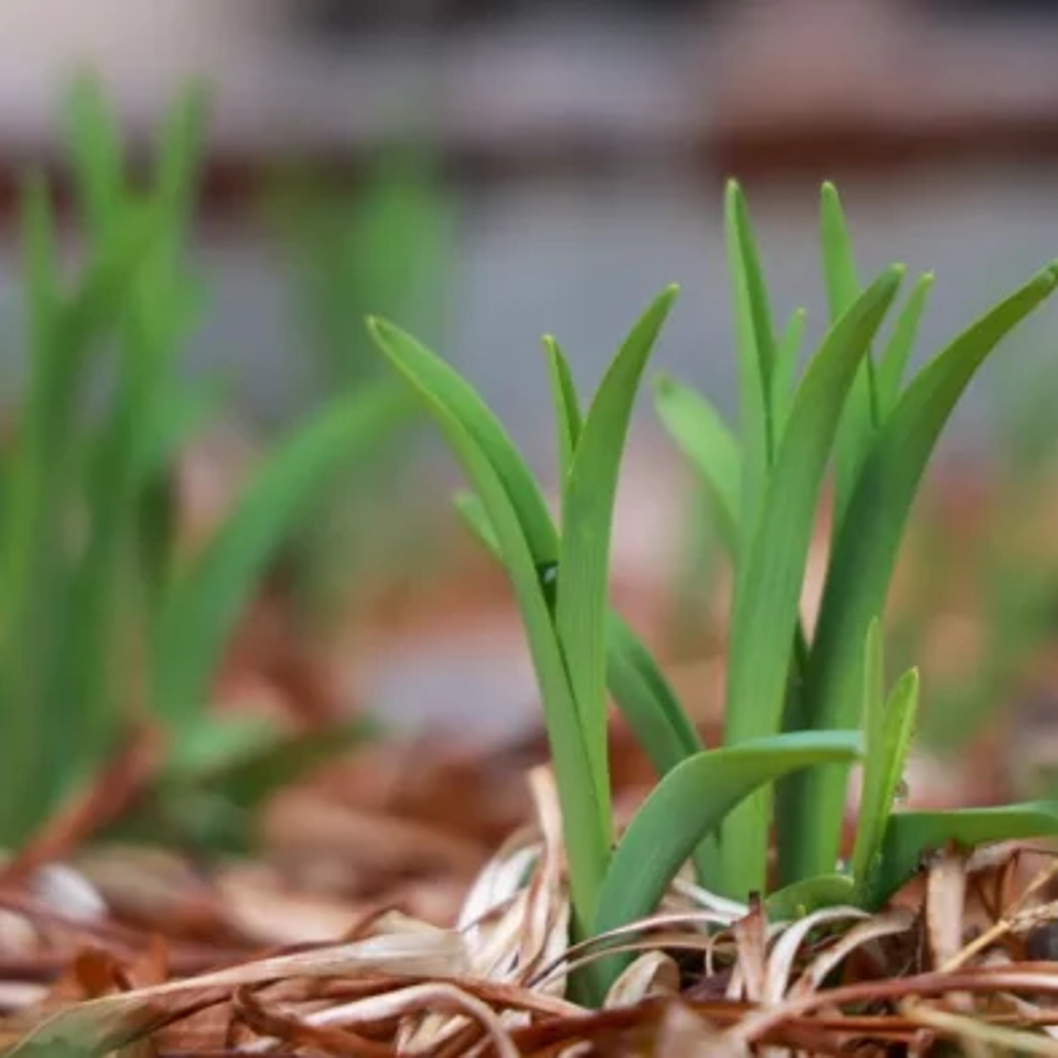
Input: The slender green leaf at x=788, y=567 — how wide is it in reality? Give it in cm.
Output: Approximately 1.1 cm.
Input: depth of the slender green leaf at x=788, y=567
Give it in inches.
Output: Maybe 19.0 in.
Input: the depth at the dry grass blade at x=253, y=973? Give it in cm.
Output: The dry grass blade at x=253, y=973 sits about 47.9 cm away.
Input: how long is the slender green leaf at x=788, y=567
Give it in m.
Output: 0.112 m or so.
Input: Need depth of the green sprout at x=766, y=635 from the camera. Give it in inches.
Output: 19.1 in.
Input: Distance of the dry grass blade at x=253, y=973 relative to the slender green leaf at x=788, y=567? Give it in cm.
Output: Best guess: 11.5 cm.
